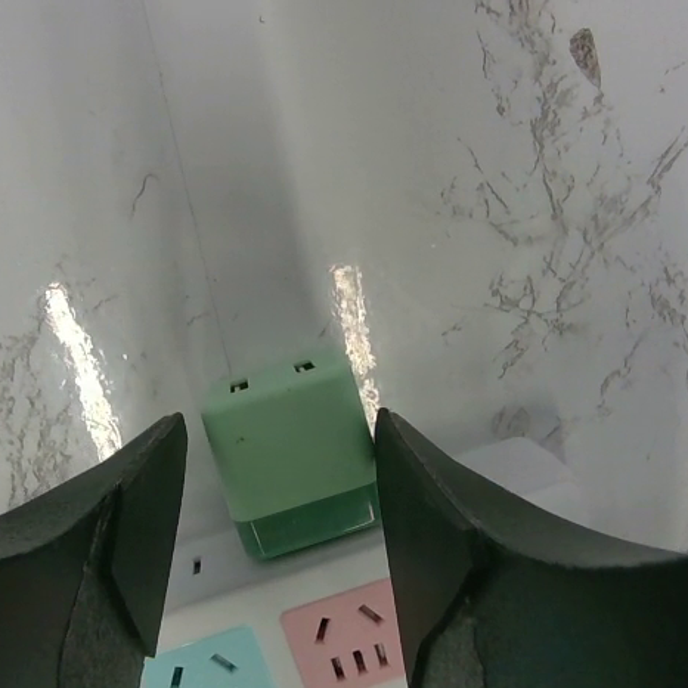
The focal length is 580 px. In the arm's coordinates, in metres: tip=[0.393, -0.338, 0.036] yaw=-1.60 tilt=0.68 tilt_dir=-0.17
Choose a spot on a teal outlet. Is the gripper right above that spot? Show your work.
Teal outlet: pixel (287, 427)
Spot straight below the gripper: (278, 428)
Gap right in the picture ≈ 0.002 m
Gap up in the picture ≈ 0.002 m
Picture right, in the arm's axes = (cos(yaw), sin(yaw)) = (cos(-1.60), sin(-1.60)) = (-0.029, -1.000)
Picture up, in the arm's axes = (-sin(yaw), cos(yaw)) = (1.000, -0.029)
Move = gap right * picture right + gap up * picture up = 0.002 * (-0.029, -1.000) + 0.002 * (1.000, -0.029) = (0.002, -0.002) m
New position = tip + move = (0.393, -0.338) + (0.002, -0.002) = (0.395, -0.340) m
Distance to move = sqrt(0.002^2 + (-0.002)^2) = 0.003 m
Lined up (within 0.02 m)? 0.003 < 0.02, so yes
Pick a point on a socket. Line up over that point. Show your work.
Socket: pixel (343, 635)
Spot straight below the gripper: (278, 428)
Gap right in the picture ≈ 0.017 m
Gap up in the picture ≈ -0.059 m
Picture right, in the arm's axes = (cos(yaw), sin(yaw)) = (cos(-1.60), sin(-1.60)) = (-0.029, -1.000)
Picture up, in the arm's axes = (-sin(yaw), cos(yaw)) = (1.000, -0.029)
Move = gap right * picture right + gap up * picture up = 0.017 * (-0.029, -1.000) + (-0.059) * (1.000, -0.029) = (-0.059, -0.015) m
New position = tip + move = (0.393, -0.338) + (-0.059, -0.015) = (0.334, -0.353) m
Distance to move = sqrt((-0.059)^2 + (-0.015)^2) = 0.061 m
Lined up before moving (within 0.02 m)? 0.061 >= 0.02, so no
